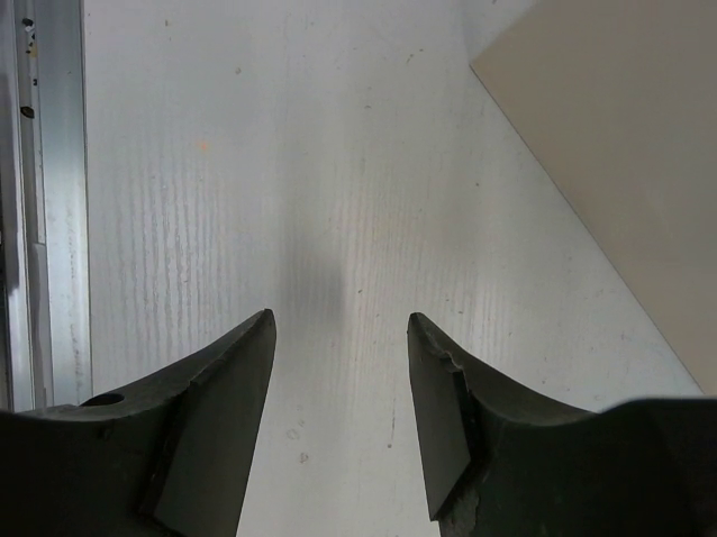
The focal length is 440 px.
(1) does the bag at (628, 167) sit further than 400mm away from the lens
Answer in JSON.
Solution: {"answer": false}
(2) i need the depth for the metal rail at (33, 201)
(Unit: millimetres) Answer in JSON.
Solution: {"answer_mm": 208}
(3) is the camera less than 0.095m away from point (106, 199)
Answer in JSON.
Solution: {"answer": false}
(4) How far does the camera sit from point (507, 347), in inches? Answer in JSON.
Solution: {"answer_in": 9.9}
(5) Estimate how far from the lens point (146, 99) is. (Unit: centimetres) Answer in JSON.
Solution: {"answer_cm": 20.9}
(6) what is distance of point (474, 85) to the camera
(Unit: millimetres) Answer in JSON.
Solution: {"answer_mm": 235}
